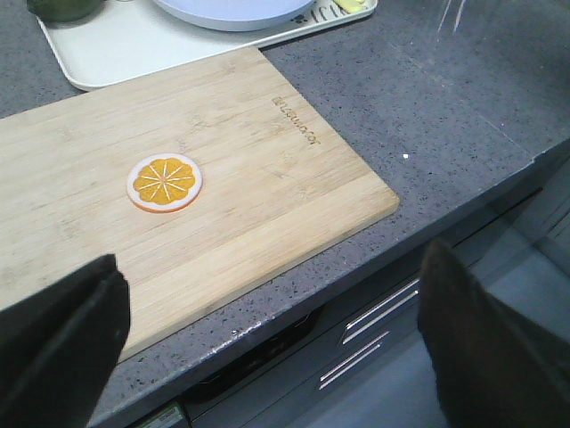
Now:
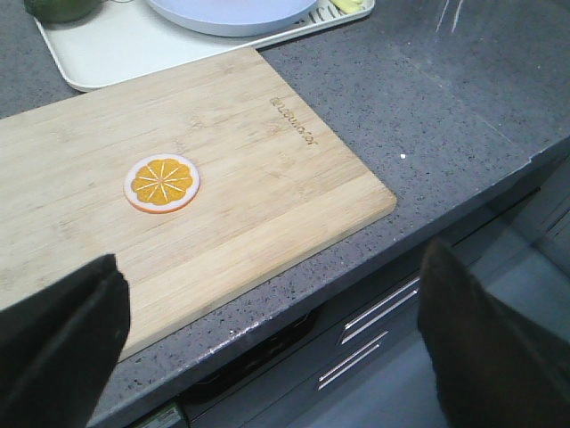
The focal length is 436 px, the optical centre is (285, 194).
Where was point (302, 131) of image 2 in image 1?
[304, 131]
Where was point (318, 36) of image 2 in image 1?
[320, 35]
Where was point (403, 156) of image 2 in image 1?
[405, 156]
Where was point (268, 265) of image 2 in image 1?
[270, 265]
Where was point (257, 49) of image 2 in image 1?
[260, 48]
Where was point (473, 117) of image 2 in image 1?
[476, 117]
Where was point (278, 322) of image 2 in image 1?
[280, 322]
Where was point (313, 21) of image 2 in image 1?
[316, 21]
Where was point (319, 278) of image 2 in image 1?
[321, 278]
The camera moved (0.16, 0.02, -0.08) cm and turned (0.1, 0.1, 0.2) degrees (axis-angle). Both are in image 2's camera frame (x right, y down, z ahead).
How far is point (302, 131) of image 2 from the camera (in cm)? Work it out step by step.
In image 1: (304, 131)
Lens distortion: small
Corrected for the turn = (304, 131) rotated by (-0.1, -0.1, -0.2) degrees = (303, 132)
Parallax in x = 303 − 302 = 1 px, too small to triangulate
Depth ≈ 39.0 cm
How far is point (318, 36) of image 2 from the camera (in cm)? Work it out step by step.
In image 1: (320, 35)
Lens distortion: small
Corrected for the turn = (320, 35) rotated by (-0.1, -0.1, -0.2) degrees = (319, 36)
Parallax in x = 319 − 318 = 1 px, too small to triangulate
Depth ≈ 51.3 cm
